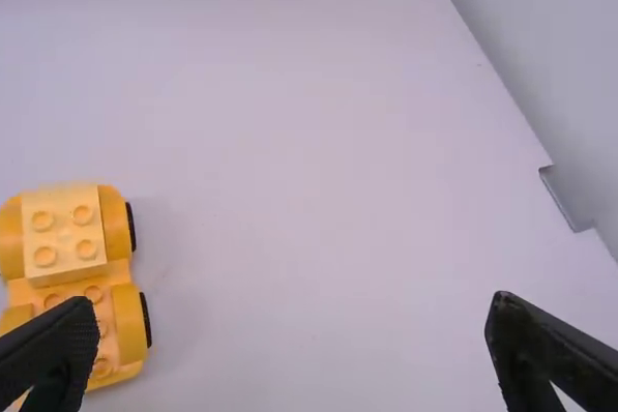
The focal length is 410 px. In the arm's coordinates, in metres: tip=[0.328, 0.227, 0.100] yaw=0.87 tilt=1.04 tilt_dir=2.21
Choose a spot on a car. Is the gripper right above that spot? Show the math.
Car: pixel (63, 235)
Spot straight below the gripper: (196, 368)
Gap right in the image ≈ -0.070 m
Gap up in the image ≈ 0.047 m
Image right, in the arm's axes = (cos(yaw), sin(yaw)) = (cos(0.87), sin(0.87)) = (0.645, 0.764)
Image up, in the arm's axes = (-sin(yaw), cos(yaw)) = (-0.764, 0.645)
Move = gap right × image right + gap up × image up = -0.070 × (0.645, 0.764) + 0.047 × (-0.764, 0.645) = (-0.081, -0.023) m
Target = tip + move = (0.328, 0.227) + (-0.081, -0.023) = (0.247, 0.204) m
Length of the move = √((-0.081)² + (-0.023)²) = 0.084 m
Lined up (within 0.02 m)? 0.084 ≥ 0.02, so no
